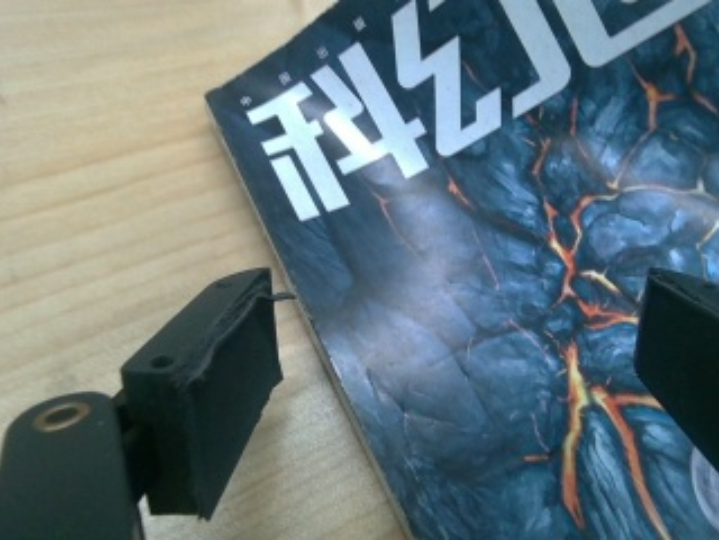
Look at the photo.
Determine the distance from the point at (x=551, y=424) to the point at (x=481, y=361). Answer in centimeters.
2.2 centimeters.
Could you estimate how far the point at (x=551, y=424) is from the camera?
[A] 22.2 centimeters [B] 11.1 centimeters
B
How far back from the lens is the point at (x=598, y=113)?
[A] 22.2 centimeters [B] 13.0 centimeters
B
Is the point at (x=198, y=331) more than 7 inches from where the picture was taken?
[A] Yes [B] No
B
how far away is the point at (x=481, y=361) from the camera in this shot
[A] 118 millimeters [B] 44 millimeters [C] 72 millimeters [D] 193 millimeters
A
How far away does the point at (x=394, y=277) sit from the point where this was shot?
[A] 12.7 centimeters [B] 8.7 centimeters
A
